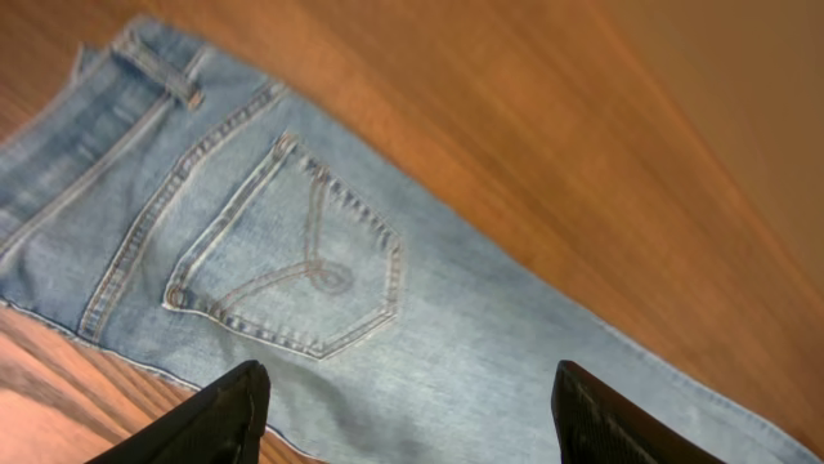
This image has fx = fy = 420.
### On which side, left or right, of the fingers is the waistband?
Left.

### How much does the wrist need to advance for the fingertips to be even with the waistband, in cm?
23.3 centimeters.

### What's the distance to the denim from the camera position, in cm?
29.7 centimeters.

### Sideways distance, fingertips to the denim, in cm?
Left 13.5 centimeters.

